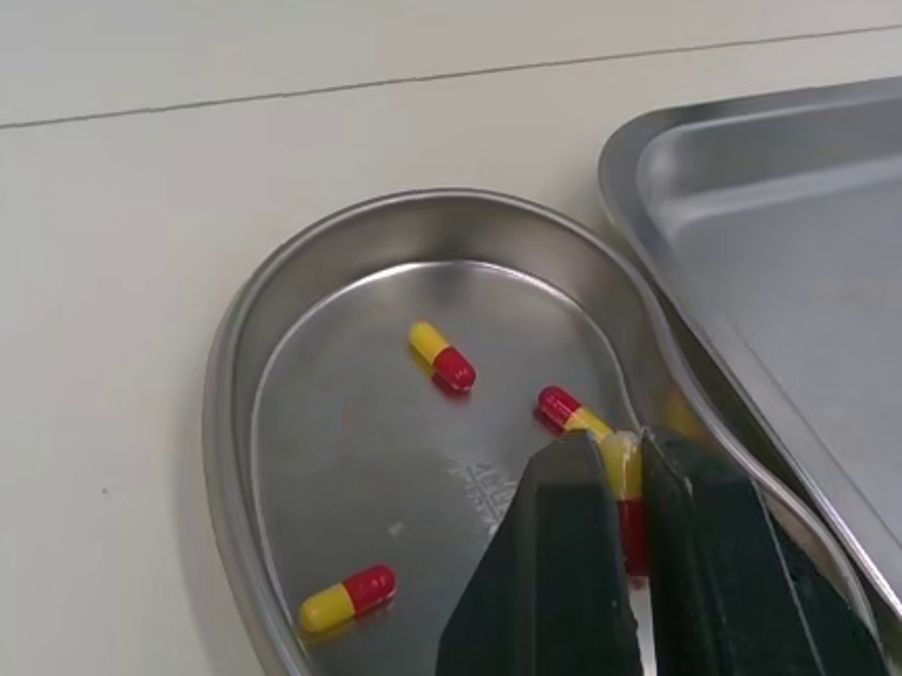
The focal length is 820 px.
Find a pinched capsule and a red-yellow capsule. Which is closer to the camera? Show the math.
Pinched capsule: at (454, 371), depth ≈ 20.1 cm
Red-yellow capsule: at (620, 450), depth ≈ 10.0 cm
Depths: 10.0 < 20.1
Closer: red-yellow capsule
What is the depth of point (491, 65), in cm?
29.5
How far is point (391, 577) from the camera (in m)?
0.168
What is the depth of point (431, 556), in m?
0.175
